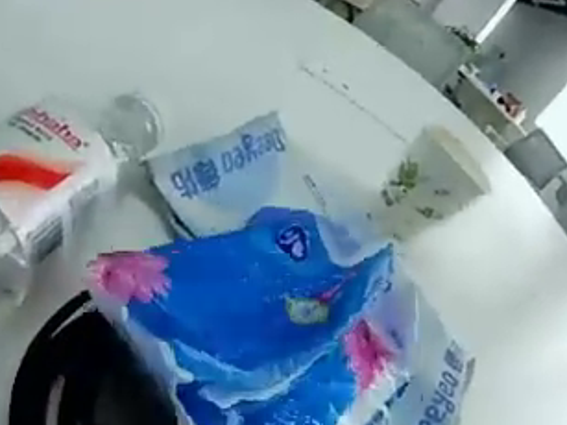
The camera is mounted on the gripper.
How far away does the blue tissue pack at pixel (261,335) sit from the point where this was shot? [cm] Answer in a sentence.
The distance from the camera to the blue tissue pack at pixel (261,335) is 12.1 centimetres.
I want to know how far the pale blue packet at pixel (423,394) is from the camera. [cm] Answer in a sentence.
The distance between the lens and the pale blue packet at pixel (423,394) is 18.6 centimetres.
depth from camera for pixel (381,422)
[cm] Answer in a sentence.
The depth of pixel (381,422) is 16.0 centimetres.
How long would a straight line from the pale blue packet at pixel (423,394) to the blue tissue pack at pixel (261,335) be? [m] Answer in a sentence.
The pale blue packet at pixel (423,394) and the blue tissue pack at pixel (261,335) sit about 0.122 metres from each other.
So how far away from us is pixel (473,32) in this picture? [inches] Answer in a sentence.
The distance from the camera to pixel (473,32) is 191.9 inches.
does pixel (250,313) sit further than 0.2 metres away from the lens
No.
